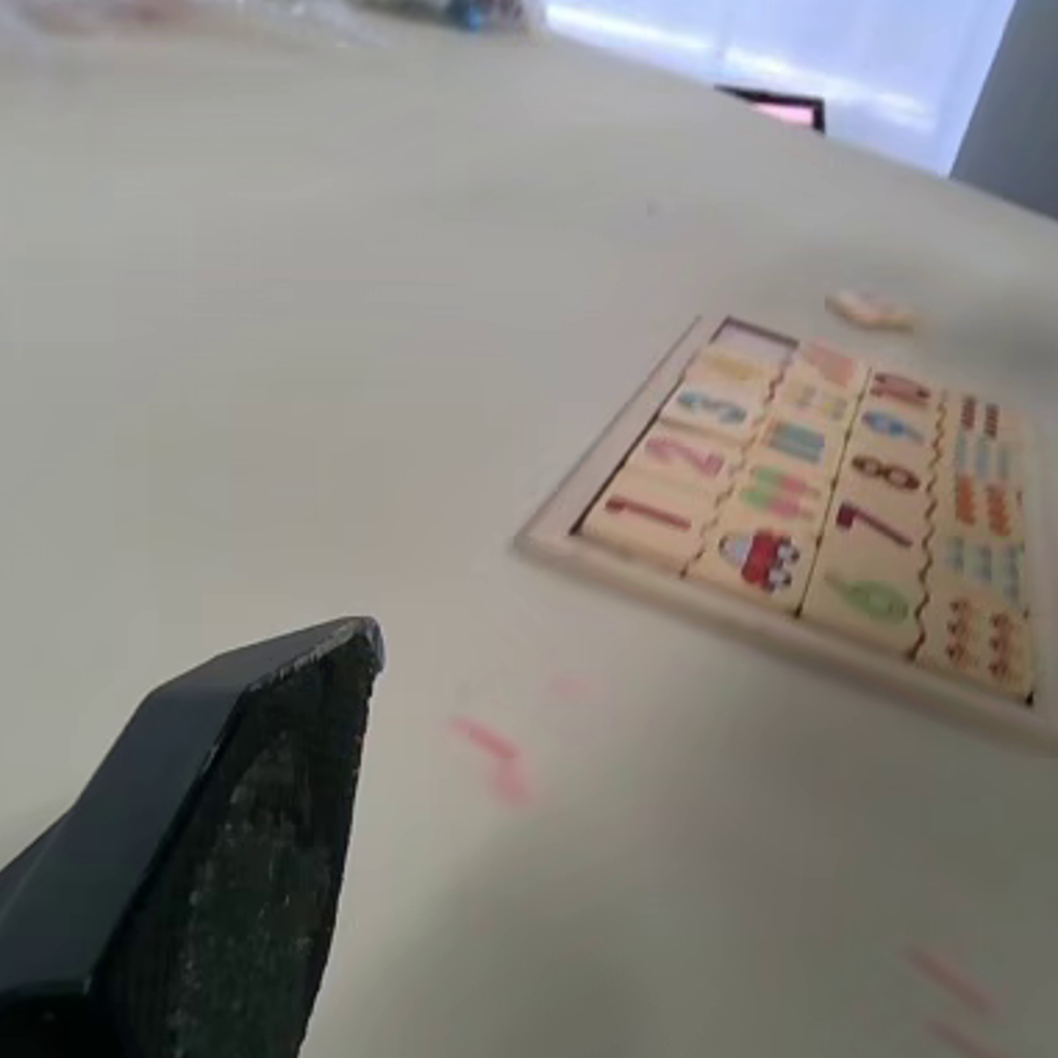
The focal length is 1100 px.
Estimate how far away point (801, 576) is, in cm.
26.4
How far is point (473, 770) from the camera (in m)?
0.179
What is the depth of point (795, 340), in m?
0.411
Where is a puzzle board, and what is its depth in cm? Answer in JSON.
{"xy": [834, 506], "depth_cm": 29.9}
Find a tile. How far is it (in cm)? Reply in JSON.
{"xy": [651, 520], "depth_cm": 26.5}
